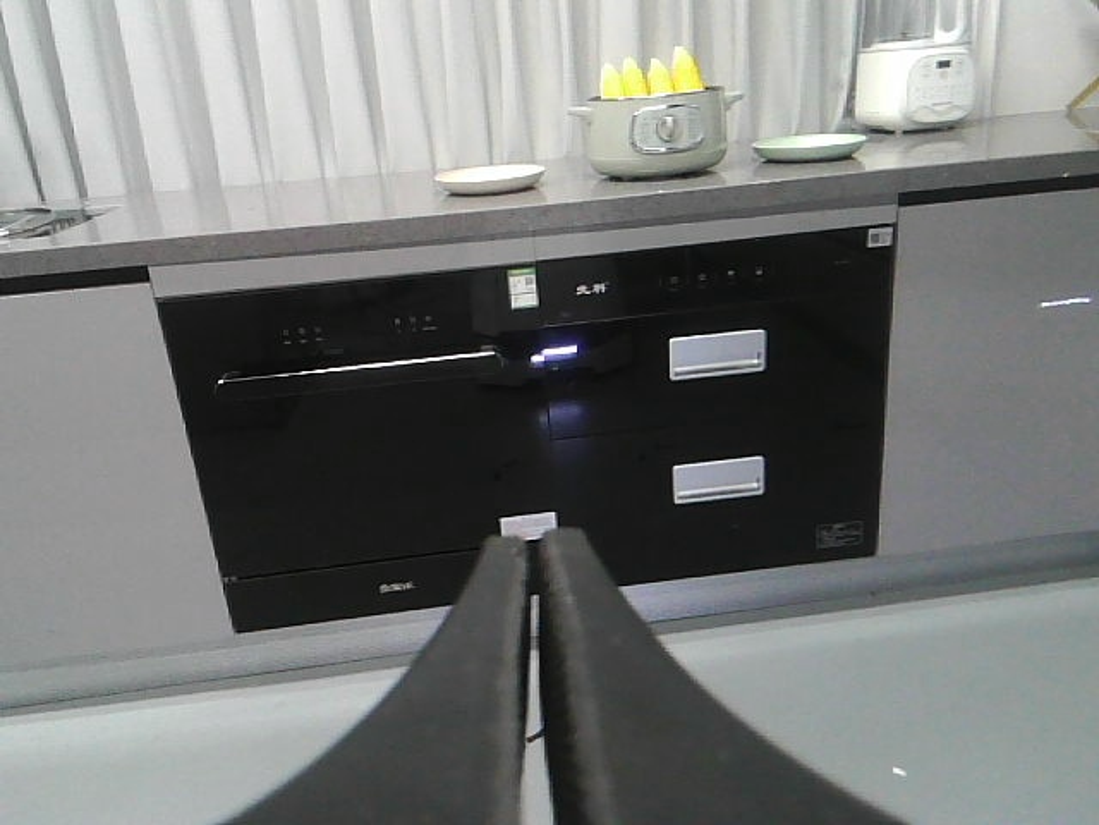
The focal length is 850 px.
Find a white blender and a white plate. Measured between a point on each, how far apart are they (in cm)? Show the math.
White blender: pixel (914, 69), depth ≈ 170.4 cm
White plate: pixel (509, 176), depth ≈ 143.1 cm
Gap across the image ≈ 83.9 cm
Depth gap = 170.4 - 143.1 = 27.3 cm
Straight-line distance = sqrt(gap across the image^2 + depth gap^2) = sqrt(83.9^2 + 27.3^2) = 88.2 cm
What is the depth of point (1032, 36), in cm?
191.5
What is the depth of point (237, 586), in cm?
149.5
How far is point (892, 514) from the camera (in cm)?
157.7
